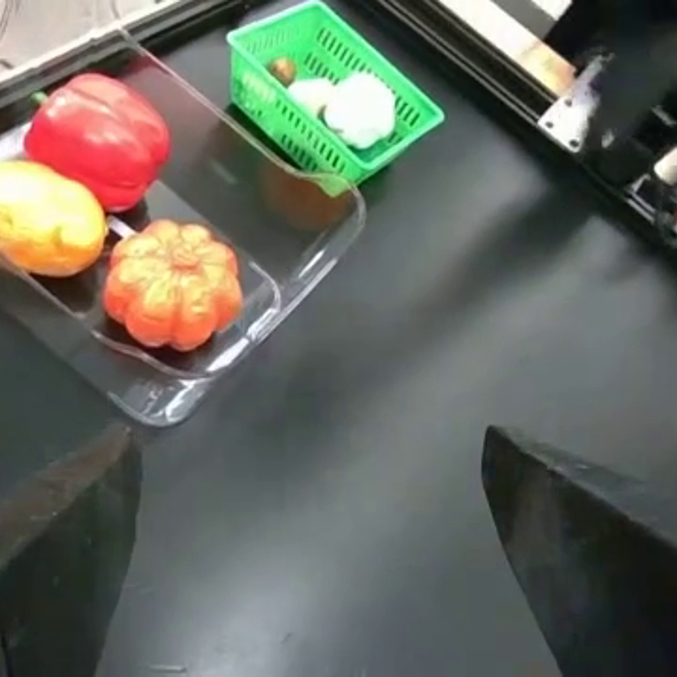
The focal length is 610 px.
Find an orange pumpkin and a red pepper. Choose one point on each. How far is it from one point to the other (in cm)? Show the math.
Orange pumpkin: pixel (172, 283), depth ≈ 34.4 cm
Red pepper: pixel (100, 138), depth ≈ 36.6 cm
Offset across the image ≈ 10.1 cm
Depth offset = 36.6 - 34.4 = 2.2 cm
Total distance = sqrt(offset across the image^2 + depth offset^2) = sqrt(10.1^2 + 2.2^2) = 10.3 cm
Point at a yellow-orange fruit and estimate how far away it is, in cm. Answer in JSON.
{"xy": [27, 213], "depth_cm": 33.9}
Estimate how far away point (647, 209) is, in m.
0.599
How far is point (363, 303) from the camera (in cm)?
45.6
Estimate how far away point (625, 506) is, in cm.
7.3
